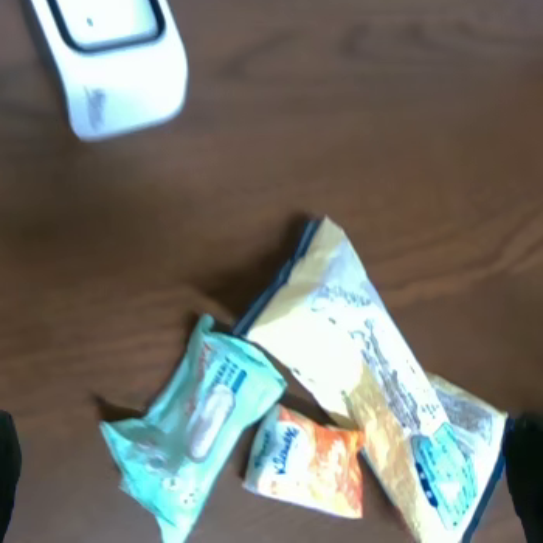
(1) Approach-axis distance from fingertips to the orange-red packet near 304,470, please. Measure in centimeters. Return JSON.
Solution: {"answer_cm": 13.9}
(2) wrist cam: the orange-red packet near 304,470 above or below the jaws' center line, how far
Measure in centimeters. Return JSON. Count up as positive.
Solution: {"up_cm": -16.4}
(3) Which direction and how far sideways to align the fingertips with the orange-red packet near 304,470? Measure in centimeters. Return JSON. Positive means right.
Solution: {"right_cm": 2.8}
